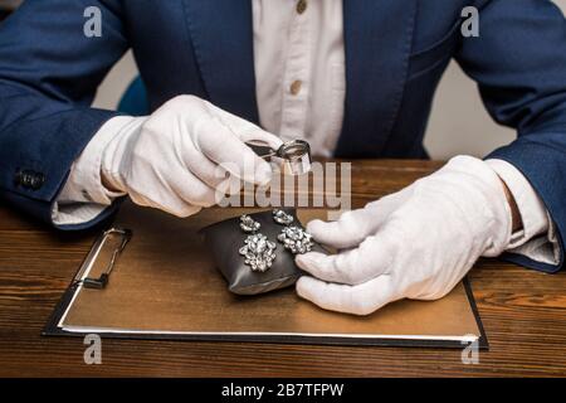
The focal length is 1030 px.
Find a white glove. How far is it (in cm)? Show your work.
Pixel: (409, 239)
Endpoints: (298, 292), (504, 197)
Size in the image = sqrt((504 - 298)^2 + (292 - 197)^2) = 227 px
Actual size: about 16.8 cm
Depth = focal length * actual size / size in the image = 1030 * 16.8 / 227 = 76.2 cm
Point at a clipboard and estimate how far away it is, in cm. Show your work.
Pixel: (200, 304)
Endpoints: (76, 277), (483, 330)
Size in the image = sqrt((483 - 76)^2 + (330 - 277)^2) = 410 px
Actual size: about 30.1 cm
Depth = focal length * actual size / size in the image = 1030 * 30.1 / 410 = 75.6 cm
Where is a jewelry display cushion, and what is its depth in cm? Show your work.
Pixel: (234, 261)
Endpoints: (205, 238), (302, 272)
Size in the image = sqrt((302 - 205)^2 + (272 - 238)^2) = 103 px
Actual size: about 7.6 cm
Depth = focal length * actual size / size in the image = 1030 * 7.6 / 103 = 76.0 cm
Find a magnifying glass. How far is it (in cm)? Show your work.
Pixel: (286, 155)
Endpoints: (245, 144), (311, 161)
Size in the image = sqrt((311 - 245)^2 + (161 - 144)^2) = 68 px
Actual size: about 5.0 cm
Depth = focal length * actual size / size in the image = 1030 * 5.0 / 68 = 75.7 cm
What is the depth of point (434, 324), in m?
0.744
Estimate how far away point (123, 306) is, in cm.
75.5
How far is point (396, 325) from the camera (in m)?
0.741
